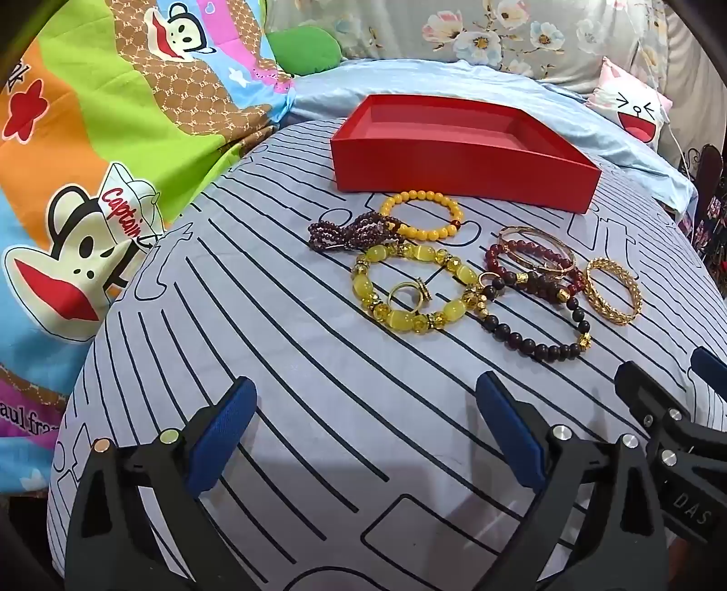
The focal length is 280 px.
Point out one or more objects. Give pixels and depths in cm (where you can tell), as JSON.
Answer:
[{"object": "gold cuff", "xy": [614, 291]}, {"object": "gold ring", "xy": [407, 296]}, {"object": "empty red box", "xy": [459, 171], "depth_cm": 19.7}, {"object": "cartoon monkey blanket", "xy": [91, 159]}, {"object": "purple bead strand", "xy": [350, 232]}]

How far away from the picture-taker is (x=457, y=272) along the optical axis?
16.0 cm

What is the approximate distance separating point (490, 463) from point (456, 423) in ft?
0.082

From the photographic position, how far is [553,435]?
63 mm

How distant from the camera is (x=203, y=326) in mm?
149

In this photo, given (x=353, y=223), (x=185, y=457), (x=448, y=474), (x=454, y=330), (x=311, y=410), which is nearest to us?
(x=185, y=457)

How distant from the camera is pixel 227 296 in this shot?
0.536 feet

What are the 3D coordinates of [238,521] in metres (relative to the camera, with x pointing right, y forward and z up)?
(-0.053, 0.081, -0.096)

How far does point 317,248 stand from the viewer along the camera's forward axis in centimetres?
18.6

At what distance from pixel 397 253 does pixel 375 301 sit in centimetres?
4.4

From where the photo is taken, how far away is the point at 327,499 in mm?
91

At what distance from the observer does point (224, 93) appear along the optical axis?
360 mm

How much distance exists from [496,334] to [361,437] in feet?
0.277

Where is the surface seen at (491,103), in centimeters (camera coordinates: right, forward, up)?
(19.3, 31.5, 28.9)

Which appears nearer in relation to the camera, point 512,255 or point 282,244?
point 512,255

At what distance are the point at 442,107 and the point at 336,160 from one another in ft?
0.845

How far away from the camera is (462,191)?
0.694 ft

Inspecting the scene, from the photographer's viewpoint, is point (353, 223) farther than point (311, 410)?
Yes
